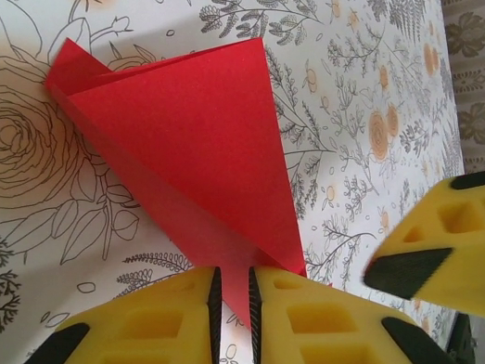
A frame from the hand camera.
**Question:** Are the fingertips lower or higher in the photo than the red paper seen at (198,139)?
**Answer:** Lower.

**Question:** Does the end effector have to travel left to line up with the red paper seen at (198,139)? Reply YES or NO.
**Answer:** YES.

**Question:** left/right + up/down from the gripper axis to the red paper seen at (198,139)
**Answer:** Left by 1.1 cm, up by 2.6 cm.

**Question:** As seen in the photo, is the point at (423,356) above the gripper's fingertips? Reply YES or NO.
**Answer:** NO.

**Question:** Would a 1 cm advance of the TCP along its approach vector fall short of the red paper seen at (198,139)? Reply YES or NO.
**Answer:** YES.

